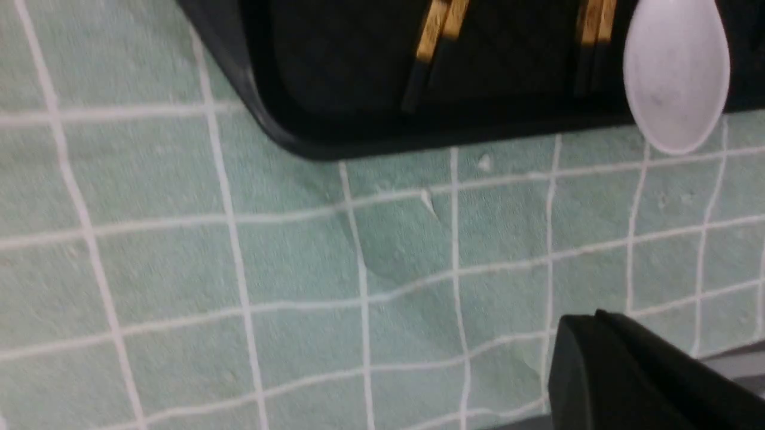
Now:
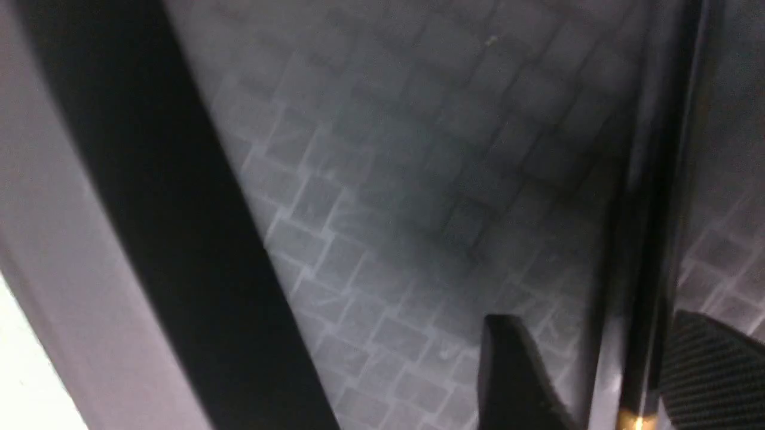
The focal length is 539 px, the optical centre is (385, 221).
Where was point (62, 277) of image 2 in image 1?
out of view
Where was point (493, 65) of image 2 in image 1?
out of view
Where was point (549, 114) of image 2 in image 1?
out of view
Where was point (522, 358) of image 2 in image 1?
on the gripper
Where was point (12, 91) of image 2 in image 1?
out of view
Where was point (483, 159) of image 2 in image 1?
out of view
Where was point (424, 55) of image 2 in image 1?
out of view
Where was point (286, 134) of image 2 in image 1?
out of view
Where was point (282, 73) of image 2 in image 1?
out of view
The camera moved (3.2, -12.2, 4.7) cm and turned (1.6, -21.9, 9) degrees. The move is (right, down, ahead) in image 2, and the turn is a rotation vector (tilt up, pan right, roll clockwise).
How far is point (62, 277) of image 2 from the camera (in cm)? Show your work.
In image 1: out of view, so can't triangulate
Depth ~ 10.3 cm
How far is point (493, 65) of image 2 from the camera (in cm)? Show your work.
In image 1: out of view, so can't triangulate
Depth ~ 11.6 cm
